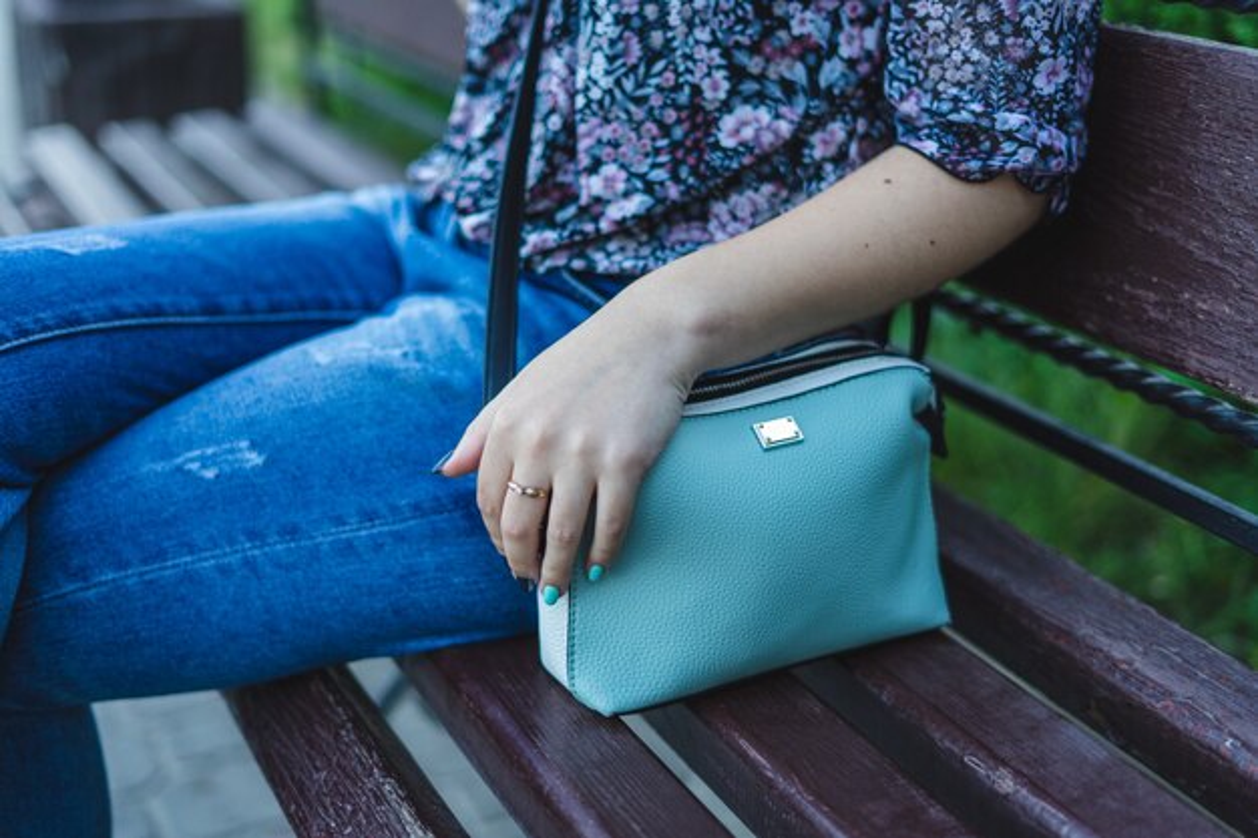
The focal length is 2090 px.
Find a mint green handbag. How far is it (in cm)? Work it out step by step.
Position in the image: (764, 535)
Endpoints: (571, 692), (933, 390)
Size in the image = sqrt((933 - 571)**2 + (692 - 390)**2) = 471 px
True size ~ 22.0 cm
Distance = focal length * true size / size in the image = 2090 * 22.0 / 471 = 97.6 cm
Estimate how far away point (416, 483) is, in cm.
102.4
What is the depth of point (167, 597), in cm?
100.2
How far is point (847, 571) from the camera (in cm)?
100.1
